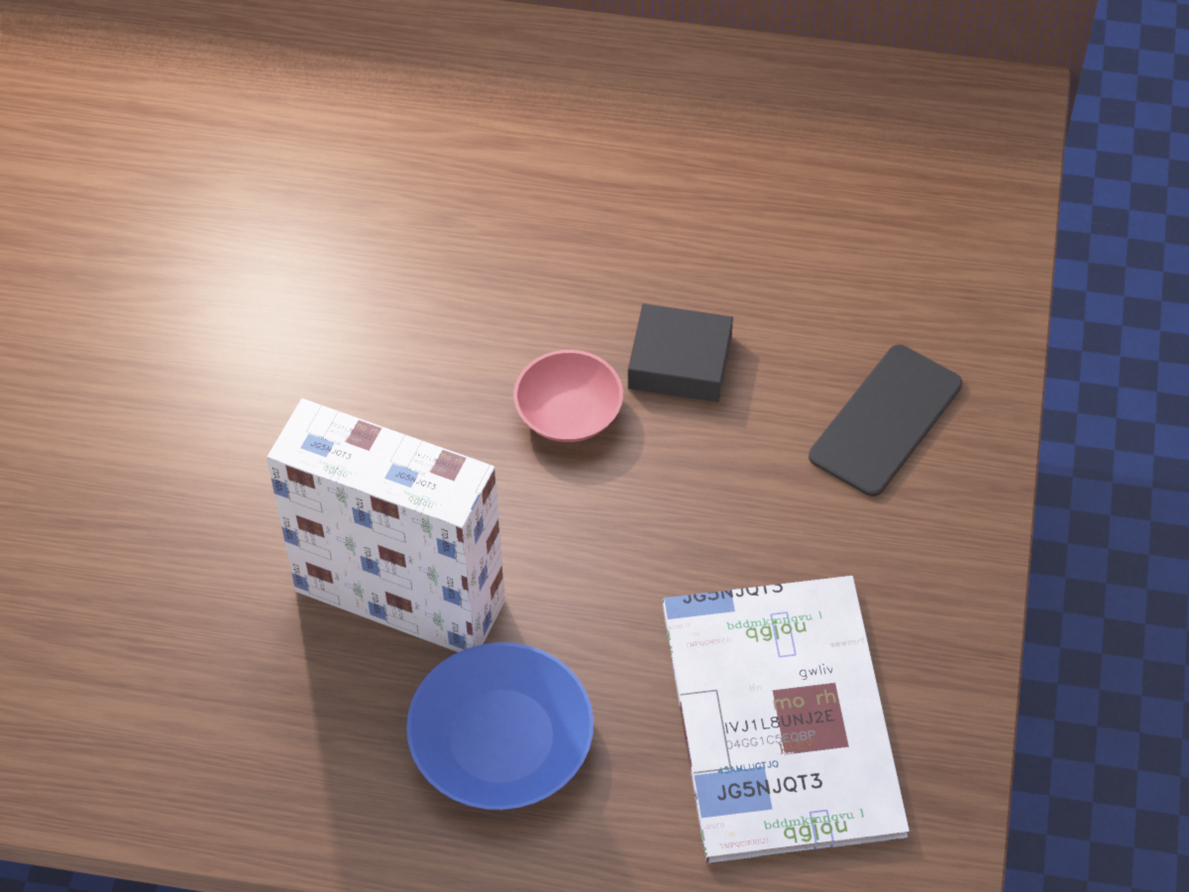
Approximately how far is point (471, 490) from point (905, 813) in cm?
41.9

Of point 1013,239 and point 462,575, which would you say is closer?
point 462,575

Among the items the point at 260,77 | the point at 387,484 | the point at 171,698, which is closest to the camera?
the point at 387,484

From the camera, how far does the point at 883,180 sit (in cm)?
224.1

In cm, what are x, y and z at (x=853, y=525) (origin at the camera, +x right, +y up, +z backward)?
(21.6, -6.7, -203.4)

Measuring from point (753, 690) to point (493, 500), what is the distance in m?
0.266

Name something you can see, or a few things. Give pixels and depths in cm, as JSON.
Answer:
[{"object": "box", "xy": [389, 526], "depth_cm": 184.5}, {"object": "phone", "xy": [885, 420], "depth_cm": 208.3}]

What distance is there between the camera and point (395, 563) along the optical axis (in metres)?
1.889

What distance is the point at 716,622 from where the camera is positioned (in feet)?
6.463

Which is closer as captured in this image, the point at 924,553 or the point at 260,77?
the point at 924,553

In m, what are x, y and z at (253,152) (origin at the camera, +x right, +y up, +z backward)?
(-0.318, 0.273, -2.267)

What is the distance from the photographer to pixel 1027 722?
8.861ft

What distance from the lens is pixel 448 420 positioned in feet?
6.879

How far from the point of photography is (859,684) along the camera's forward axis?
1.938 metres

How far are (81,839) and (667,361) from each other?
630 mm

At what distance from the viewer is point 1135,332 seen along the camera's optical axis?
299.7 cm

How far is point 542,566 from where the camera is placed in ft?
6.610

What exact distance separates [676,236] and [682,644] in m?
0.429
